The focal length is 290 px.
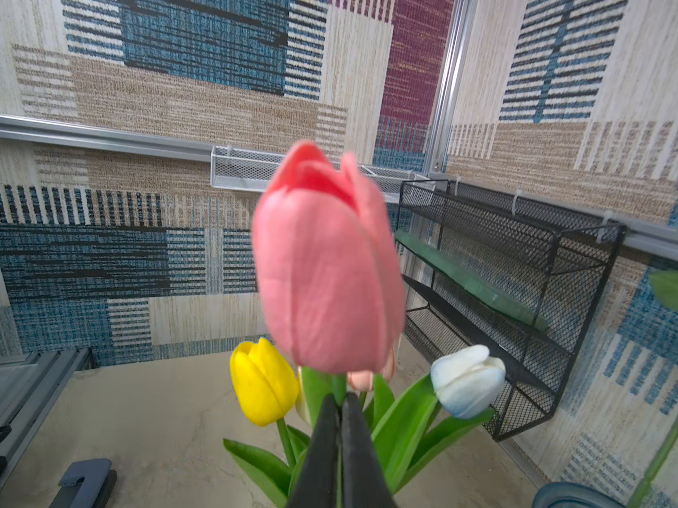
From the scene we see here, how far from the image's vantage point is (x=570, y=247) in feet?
1.32

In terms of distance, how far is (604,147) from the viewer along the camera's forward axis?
392 mm

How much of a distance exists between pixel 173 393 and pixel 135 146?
407 mm

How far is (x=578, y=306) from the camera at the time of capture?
15.94 inches

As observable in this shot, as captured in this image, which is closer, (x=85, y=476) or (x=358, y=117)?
(x=85, y=476)

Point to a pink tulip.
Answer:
(324, 271)

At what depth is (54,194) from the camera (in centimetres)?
48.7

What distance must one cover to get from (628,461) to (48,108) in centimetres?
96.7

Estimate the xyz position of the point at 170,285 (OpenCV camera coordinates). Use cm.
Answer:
(-35.5, 6.2, 60.5)

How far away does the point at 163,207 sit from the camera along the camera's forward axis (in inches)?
21.67

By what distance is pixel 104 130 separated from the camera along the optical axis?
0.46 metres

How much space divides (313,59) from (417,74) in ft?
0.78

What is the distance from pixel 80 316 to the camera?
567 millimetres

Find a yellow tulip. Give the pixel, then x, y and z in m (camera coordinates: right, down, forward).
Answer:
(262, 377), at (-0.042, 0.064, 0.159)

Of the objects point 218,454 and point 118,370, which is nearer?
point 218,454

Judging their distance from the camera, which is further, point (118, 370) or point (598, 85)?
point (118, 370)

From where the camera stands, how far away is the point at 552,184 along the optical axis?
459 mm

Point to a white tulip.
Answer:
(468, 377)

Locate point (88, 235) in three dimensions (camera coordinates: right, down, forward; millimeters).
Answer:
(-460, -33, 524)

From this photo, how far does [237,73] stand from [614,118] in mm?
585
